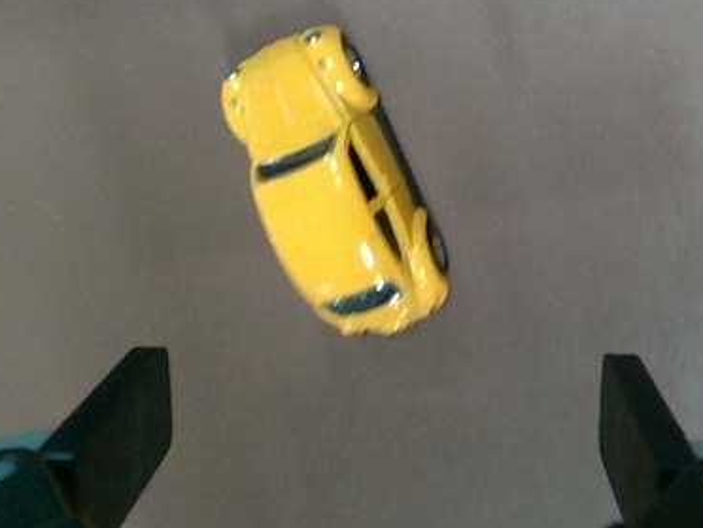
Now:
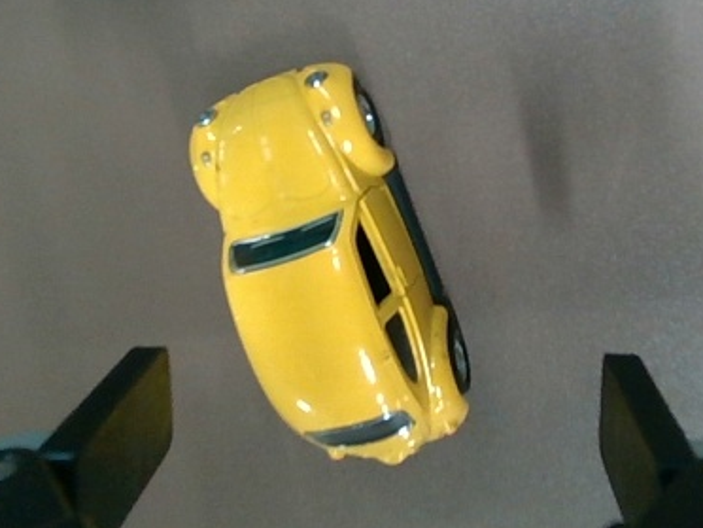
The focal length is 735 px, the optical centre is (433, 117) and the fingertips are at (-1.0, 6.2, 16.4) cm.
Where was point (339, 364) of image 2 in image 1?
[339, 247]
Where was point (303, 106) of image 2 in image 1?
[304, 59]
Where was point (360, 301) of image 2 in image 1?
[353, 197]
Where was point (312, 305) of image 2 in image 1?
[317, 203]
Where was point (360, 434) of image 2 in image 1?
[360, 302]
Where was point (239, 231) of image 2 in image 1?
[262, 155]
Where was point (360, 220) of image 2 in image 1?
[351, 139]
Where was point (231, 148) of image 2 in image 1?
[252, 94]
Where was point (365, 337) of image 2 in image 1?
[359, 225]
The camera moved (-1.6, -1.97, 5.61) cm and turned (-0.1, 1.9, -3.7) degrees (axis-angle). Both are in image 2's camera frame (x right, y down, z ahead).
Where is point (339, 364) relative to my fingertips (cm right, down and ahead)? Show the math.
Match in image 1: (339, 247)
Lens distortion: small
Corrected for the turn = (339, 247) rotated by (0.1, -1.9, 3.7) degrees = (306, 239)
Shift in y = 239 - 364 = -125 px
Pixels from centre = 239 - 117 = 122 px
Depth = (focal length · move down - pixels from centre · move ahead) / shift = (735 · (-1.97) - 122 · 5.61) / (-125) = (-1447.95 - 684.42) / (-125) = -2132.37 / (-125) = 17.1 cm
Right of the camera = (x - centre x) · depth / focal length = (339 - 433) · 17.1 / 735 = -2.2 cm
Down from the camera = (y - centre y) · depth / focal length = (364 - 117) · 17.1 / 735 = 5.7 cm
From the fingertips = (right, down, depth) - fingertips = (-2.2, 5.7, 17.1) - (-1.0, 6.2, 16.4) = (-1.2, -0.5, 0.7) cm
If I closed now, would that point be between the fingertips? maybe
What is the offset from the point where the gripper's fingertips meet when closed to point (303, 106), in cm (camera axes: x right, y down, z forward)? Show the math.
Match in image 1: (304, 59)
Lens distortion: small
Corrected for the turn = (304, 59) rotated by (0.1, -1.9, 3.7) degrees = (283, 48)
Shift in y = 48 - 106 = -58 px
Pixels from centre = 48 - 117 = -69 px
Depth = (focal length · move down - pixels from centre · move ahead) / shift = (735 · (-1.97) - (-69) · 5.61) / (-58) = (-1447.95 - (-387.09)) / (-58) = -1060.86 / (-58) = 18.3 cm
Right of the camera = (x - centre x) · depth / focal length = (303 - 433) · 18.3 / 735 = -3.2 cm
Down from the camera = (y - centre y) · depth / focal length = (106 - 117) · 18.3 / 735 = -0.3 cm
From the fingertips = (right, down, depth) - fingertips = (-3.2, -0.3, 18.3) - (-1.0, 6.2, 16.4) = (-2.2, -6.5, 1.9) cm
If I closed now, would that point be between the fingertips? no
